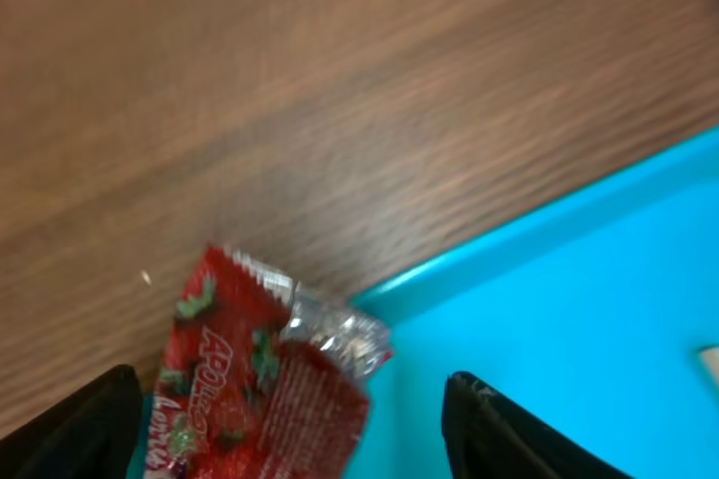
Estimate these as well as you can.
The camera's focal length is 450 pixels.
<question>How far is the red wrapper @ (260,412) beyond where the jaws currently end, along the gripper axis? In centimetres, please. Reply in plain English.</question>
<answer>Depth-wise, along the approach, the red wrapper @ (260,412) lies in front of the fingers by 1.4cm.</answer>
